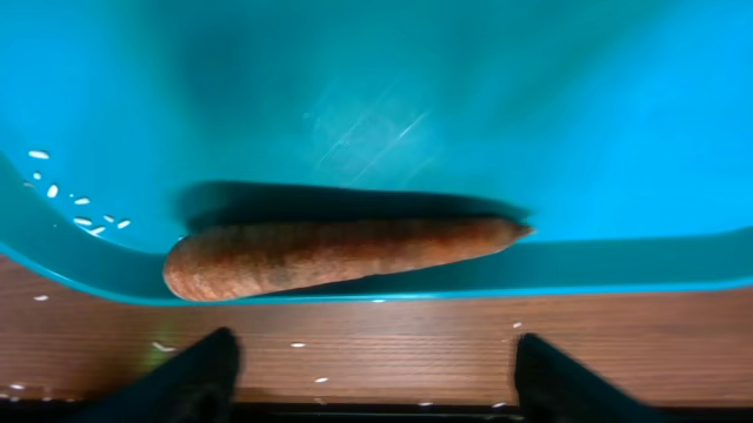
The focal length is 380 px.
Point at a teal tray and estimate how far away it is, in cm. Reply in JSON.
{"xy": [553, 112], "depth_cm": 11.2}
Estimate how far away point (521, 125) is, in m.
0.115
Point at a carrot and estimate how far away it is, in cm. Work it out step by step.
Location: (237, 262)
Edge pixels: (164, 268), (524, 236)
Apparent size = √((524 − 164)² + (268 − 236)²) = 361 px
Actual size ≈ 12.3 cm
Distance = focal length × actual size / apparent size = 380 × 12.3 / 361 = 12.9 cm
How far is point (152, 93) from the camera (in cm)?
11.0
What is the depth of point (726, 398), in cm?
23.6
